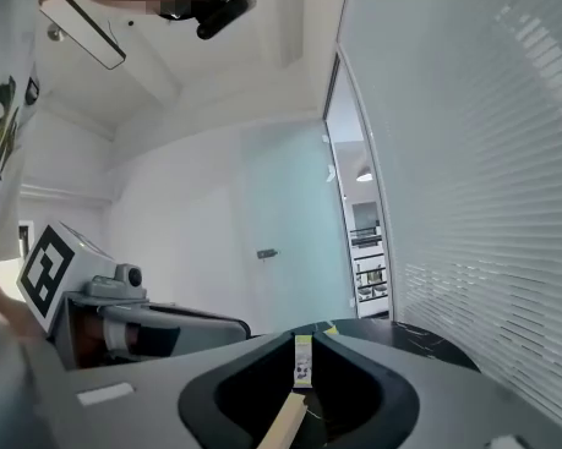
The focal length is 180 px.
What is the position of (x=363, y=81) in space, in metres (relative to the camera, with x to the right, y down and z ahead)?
(0.406, -0.778, 0.810)

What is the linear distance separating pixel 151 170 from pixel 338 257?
2494 millimetres

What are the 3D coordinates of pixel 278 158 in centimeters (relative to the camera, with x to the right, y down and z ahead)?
(-3.4, -69.4, 192.3)

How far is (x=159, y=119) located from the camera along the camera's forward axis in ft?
7.312

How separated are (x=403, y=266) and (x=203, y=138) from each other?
232.9cm

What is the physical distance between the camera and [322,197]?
6.037ft

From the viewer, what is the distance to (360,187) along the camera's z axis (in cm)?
325.9

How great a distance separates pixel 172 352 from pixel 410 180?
0.797 metres

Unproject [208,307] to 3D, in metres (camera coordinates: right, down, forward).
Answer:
(-0.834, 0.915, 1.929)

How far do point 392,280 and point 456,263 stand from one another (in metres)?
0.460

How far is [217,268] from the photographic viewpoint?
1.938 metres

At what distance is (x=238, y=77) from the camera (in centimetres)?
213.1

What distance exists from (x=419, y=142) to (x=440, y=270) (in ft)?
1.481

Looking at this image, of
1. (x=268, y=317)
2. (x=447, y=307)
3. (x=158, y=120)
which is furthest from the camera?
(x=158, y=120)

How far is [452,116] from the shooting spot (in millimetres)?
344

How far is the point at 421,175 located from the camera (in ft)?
1.750

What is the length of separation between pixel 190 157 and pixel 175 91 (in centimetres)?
112.1

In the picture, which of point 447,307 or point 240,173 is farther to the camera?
point 240,173

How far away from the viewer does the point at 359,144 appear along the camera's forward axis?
7.128 ft

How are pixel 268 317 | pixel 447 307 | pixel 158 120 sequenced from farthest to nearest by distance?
pixel 158 120
pixel 268 317
pixel 447 307

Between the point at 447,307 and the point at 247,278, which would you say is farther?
the point at 247,278

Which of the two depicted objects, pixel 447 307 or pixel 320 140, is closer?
pixel 447 307

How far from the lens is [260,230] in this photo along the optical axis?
189.4 cm
